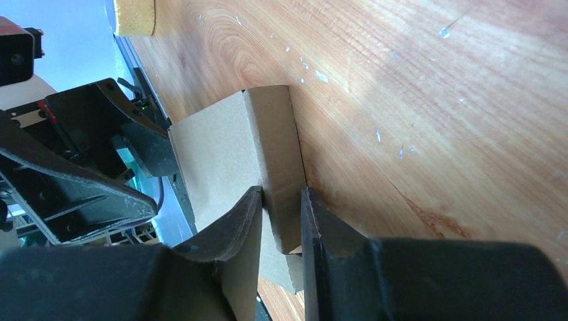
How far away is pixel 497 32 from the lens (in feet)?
0.232

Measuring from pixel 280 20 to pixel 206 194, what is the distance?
0.126m

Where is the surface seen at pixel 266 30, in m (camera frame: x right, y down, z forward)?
(-0.008, -0.068, 0.152)

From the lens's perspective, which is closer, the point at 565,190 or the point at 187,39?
the point at 565,190

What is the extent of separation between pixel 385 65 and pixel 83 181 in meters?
0.196

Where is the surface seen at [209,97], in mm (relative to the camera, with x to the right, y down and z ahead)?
(-60, -52, 241)

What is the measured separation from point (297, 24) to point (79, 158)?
0.692ft

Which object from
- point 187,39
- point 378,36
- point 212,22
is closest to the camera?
point 378,36

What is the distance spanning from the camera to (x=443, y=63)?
3.26 inches

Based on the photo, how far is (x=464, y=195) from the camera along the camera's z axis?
0.286ft

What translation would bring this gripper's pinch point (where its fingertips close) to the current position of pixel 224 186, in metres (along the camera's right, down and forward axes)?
(-0.029, -0.001, 0.028)

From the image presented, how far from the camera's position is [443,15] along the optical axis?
0.261ft

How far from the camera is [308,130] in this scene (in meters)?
0.143

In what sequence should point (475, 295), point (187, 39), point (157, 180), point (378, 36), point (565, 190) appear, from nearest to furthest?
1. point (475, 295)
2. point (565, 190)
3. point (378, 36)
4. point (187, 39)
5. point (157, 180)

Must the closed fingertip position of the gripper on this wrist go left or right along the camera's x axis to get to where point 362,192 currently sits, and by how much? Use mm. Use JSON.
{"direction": "right", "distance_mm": 41}

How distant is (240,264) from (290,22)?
0.110 meters

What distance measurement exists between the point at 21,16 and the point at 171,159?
0.502 metres

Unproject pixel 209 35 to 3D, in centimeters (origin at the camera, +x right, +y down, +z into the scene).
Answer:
(-5.3, -9.2, 21.3)

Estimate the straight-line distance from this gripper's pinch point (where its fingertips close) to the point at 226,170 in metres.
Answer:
0.034

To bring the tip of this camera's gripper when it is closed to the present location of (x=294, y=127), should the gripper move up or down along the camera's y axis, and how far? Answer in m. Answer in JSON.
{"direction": "up", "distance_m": 0.034}

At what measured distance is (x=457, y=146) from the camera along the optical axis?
0.280ft

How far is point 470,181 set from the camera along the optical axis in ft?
0.278

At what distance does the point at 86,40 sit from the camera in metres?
0.585

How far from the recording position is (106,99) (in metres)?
0.251

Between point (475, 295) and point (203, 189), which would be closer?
point (475, 295)

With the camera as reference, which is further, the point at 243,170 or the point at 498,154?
the point at 243,170

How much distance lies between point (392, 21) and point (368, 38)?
0.034 ft
